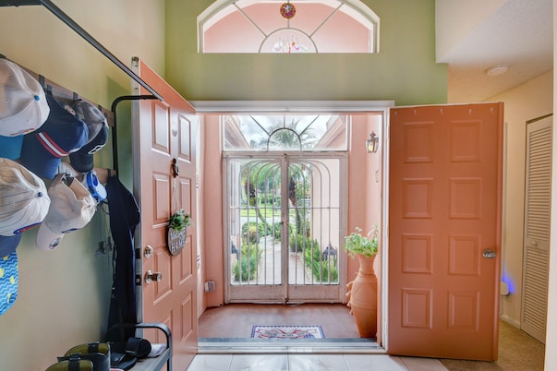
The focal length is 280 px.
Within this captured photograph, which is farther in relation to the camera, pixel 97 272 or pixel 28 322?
pixel 97 272

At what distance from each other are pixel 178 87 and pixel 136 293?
5.53 feet

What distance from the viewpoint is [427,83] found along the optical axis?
2.37 meters

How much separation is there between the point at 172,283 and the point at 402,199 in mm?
1864

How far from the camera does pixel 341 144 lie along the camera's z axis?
145 inches

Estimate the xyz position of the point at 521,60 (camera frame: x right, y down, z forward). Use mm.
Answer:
(2001, -1031, 2277)

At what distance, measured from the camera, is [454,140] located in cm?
222

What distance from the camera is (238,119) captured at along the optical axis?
12.0 feet

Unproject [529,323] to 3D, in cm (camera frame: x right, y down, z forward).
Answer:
(242, 133, 264)

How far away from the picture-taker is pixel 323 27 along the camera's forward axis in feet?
8.13

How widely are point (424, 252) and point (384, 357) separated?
3.05ft

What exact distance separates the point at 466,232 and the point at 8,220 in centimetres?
268

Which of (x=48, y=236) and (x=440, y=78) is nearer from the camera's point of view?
(x=48, y=236)

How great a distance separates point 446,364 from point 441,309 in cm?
41

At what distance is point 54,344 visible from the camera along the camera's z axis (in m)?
1.19

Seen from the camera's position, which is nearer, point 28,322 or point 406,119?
point 28,322

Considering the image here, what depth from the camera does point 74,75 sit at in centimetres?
133

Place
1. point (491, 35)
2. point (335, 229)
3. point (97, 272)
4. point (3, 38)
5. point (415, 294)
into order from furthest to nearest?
1. point (335, 229)
2. point (415, 294)
3. point (491, 35)
4. point (97, 272)
5. point (3, 38)

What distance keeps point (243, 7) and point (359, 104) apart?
1.36 meters

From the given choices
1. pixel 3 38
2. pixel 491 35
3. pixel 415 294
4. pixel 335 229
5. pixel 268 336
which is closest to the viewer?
pixel 3 38

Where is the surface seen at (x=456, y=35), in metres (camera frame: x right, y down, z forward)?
(1.34, -1.12, 2.08)

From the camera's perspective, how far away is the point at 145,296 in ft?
5.08

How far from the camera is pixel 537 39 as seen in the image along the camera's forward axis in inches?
76.4
